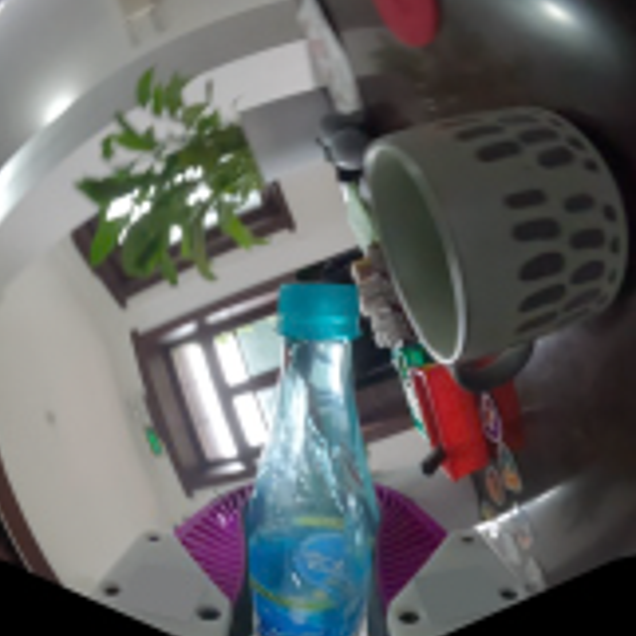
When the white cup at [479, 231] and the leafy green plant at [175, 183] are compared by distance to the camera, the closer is the white cup.
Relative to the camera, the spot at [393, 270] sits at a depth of eighteen centimetres.
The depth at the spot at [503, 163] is nine centimetres.
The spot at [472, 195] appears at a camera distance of nine centimetres.
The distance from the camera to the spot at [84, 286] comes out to three hundred eighteen centimetres.
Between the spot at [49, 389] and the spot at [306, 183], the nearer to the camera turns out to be the spot at [49, 389].
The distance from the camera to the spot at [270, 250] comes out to three hundred forty-six centimetres.
